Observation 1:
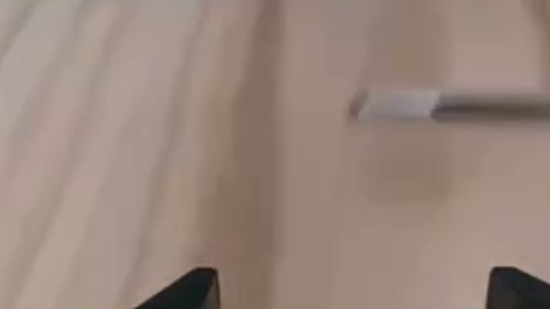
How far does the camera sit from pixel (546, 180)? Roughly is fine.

~251mm

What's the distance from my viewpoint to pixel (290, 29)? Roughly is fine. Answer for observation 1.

~319mm

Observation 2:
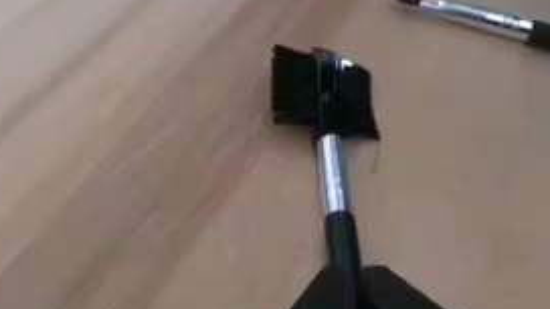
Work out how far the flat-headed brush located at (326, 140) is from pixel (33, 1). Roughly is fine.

~67mm

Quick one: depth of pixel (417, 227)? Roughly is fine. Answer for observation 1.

~240mm

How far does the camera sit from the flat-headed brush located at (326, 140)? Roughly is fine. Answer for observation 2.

~111mm

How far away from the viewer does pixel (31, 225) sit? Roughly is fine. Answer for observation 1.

~248mm

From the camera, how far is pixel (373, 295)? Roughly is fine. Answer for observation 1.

~222mm

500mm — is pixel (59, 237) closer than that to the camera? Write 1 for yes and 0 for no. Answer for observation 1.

1

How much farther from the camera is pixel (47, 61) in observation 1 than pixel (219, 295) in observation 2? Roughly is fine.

217mm

